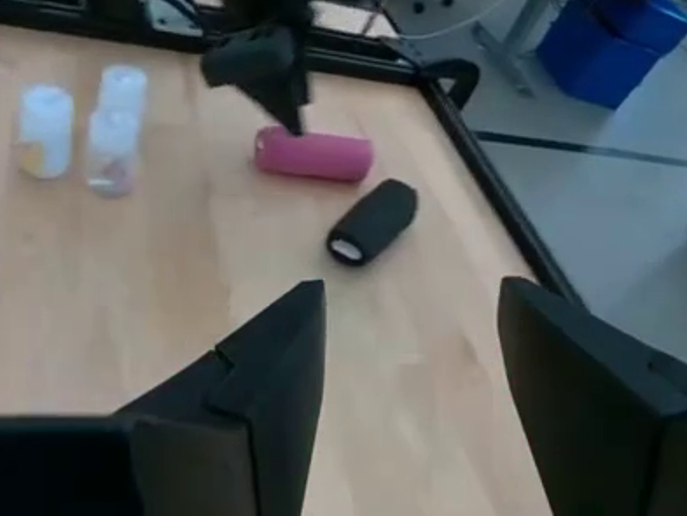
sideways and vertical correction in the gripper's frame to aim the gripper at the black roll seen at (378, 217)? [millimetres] 6 millimetres right / 120 millimetres down.
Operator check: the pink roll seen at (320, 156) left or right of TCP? Left.
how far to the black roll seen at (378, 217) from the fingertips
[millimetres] About 363 millimetres.
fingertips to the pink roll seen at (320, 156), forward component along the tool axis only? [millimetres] About 395 millimetres.
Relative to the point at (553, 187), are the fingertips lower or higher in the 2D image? Lower.
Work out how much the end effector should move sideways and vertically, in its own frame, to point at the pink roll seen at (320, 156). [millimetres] 44 millimetres left / 81 millimetres down.
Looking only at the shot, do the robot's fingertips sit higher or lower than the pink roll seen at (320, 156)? Lower.
